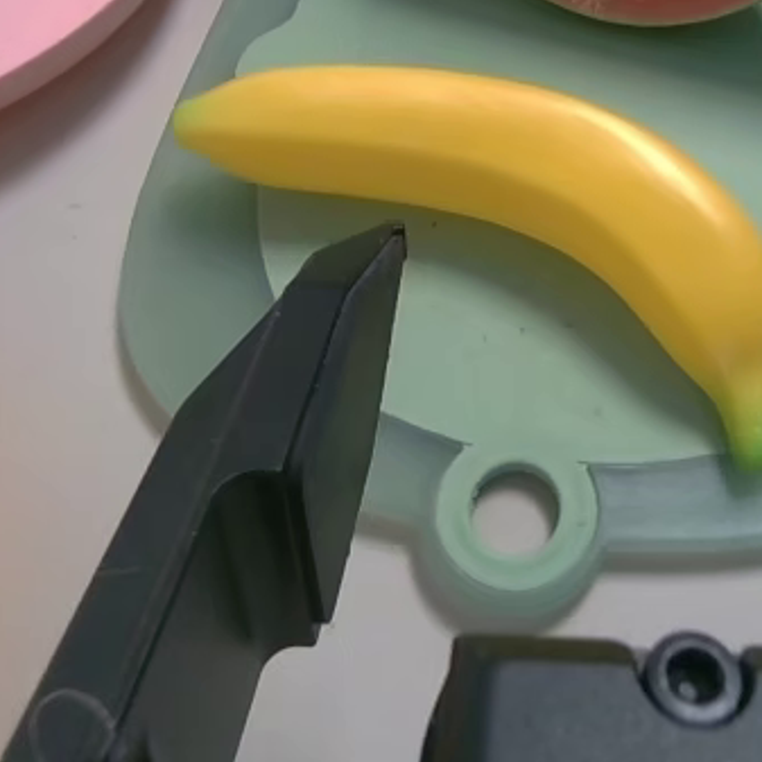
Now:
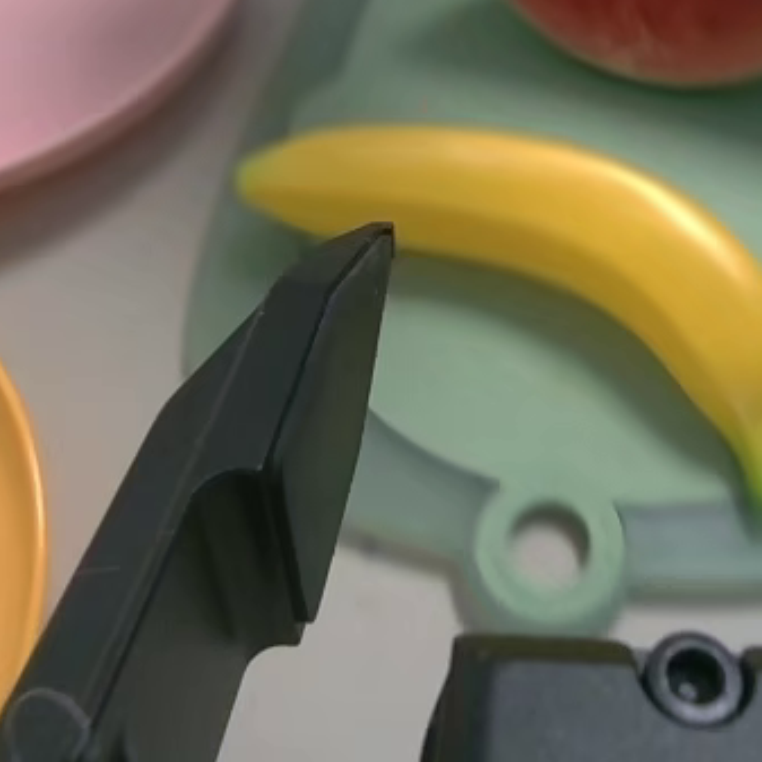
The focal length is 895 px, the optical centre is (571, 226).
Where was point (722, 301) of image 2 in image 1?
[699, 246]
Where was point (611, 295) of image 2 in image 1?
[581, 242]
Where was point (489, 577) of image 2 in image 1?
[451, 544]
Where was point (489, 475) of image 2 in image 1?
[452, 438]
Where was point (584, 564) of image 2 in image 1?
[554, 529]
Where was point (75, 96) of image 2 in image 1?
[6, 43]
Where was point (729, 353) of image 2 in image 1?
[707, 301]
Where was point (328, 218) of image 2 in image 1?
[283, 165]
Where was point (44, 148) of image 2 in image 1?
out of view
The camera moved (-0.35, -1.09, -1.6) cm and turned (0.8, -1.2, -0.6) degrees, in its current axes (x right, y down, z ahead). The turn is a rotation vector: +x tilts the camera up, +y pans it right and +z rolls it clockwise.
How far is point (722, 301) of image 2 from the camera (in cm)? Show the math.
In image 1: (699, 246)
Lens distortion: small
Without the rotation = (699, 246) rotated by (-0.8, 1.2, 0.6) degrees = (718, 260)
Parallax in y = 260 − 301 = -41 px
Pixels from centre = 260 − 226 = 34 px
Depth = (focal length × move down − pixels from centre × move ahead) / parallax = (895 × (-1.09) − 34 × (-1.6)) / (-41) = (-975.55 − (-54.4)) / (-41) = -921.15 / (-41) = 22.5 cm
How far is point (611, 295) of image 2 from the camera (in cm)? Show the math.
In image 1: (581, 242)
Lens distortion: small
Without the rotation = (581, 242) rotated by (-0.8, 1.2, 0.6) degrees = (600, 255)
Parallax in y = 255 − 295 = -40 px
Pixels from centre = 255 − 226 = 29 px
Depth = (focal length × move down − pixels from centre × move ahead) / parallax = (895 × (-1.09) − 29 × (-1.6)) / (-40) = (-975.55 − (-46.4)) / (-40) = -929.15 / (-40) = 23.2 cm
